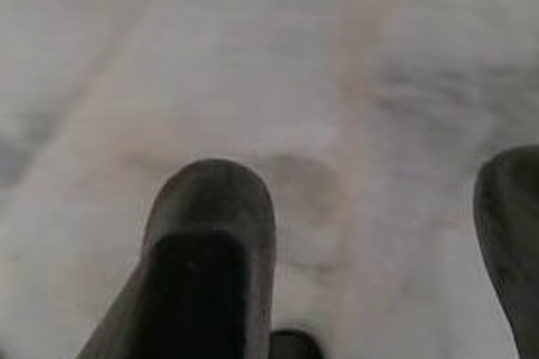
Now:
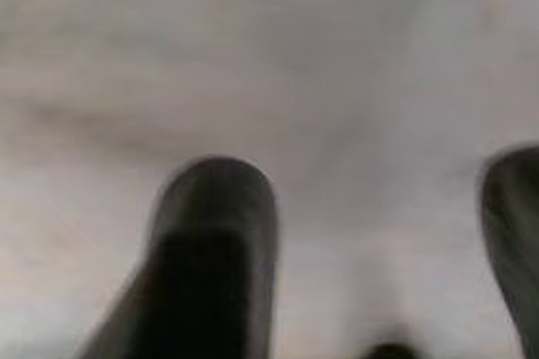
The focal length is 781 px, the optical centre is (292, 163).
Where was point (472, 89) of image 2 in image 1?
out of view
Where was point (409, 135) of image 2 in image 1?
out of view
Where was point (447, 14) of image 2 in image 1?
out of view
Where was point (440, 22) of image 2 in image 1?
out of view
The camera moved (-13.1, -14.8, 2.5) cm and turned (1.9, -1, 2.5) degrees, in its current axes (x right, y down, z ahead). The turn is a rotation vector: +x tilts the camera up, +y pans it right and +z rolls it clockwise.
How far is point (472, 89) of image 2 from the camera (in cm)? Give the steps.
Same point in image 1: out of view, so can't triangulate
Depth ≈ 66.4 cm
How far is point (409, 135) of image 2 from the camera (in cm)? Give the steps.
Same point in image 1: out of view, so can't triangulate
Depth ≈ 66.2 cm
